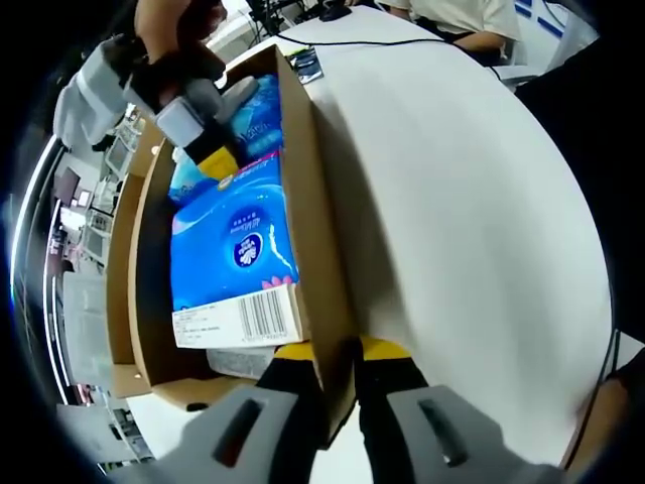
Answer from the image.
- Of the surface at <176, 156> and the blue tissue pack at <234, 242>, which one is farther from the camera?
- The surface at <176, 156>
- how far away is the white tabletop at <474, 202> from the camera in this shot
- 0.137 meters
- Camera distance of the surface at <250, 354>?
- 0.119 meters
